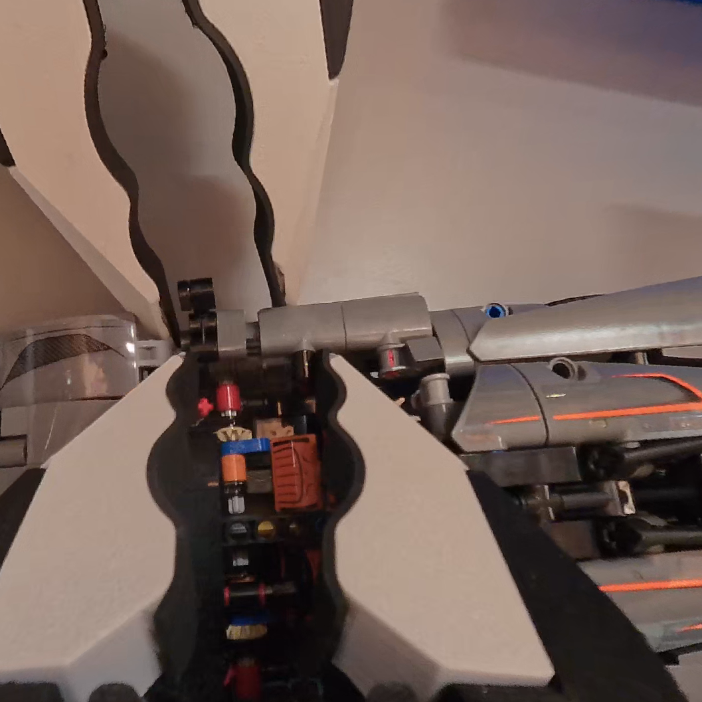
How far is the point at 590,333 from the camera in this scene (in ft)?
0.506

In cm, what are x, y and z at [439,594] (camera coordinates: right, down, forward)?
(1.1, 3.3, 7.2)

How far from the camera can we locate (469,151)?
0.242 meters

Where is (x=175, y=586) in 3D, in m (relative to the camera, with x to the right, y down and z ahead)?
(-0.024, 0.032, 0.066)

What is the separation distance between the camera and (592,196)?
0.805 ft

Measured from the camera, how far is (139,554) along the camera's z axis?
6.9 centimetres

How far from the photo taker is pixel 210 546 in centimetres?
13.9

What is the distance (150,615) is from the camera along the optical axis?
0.061 m

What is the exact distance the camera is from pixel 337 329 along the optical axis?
154mm

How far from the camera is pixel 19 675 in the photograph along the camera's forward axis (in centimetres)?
5.2

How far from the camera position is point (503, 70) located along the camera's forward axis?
25.8 cm

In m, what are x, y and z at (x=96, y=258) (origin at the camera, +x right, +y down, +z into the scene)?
(-0.066, -0.023, 0.130)
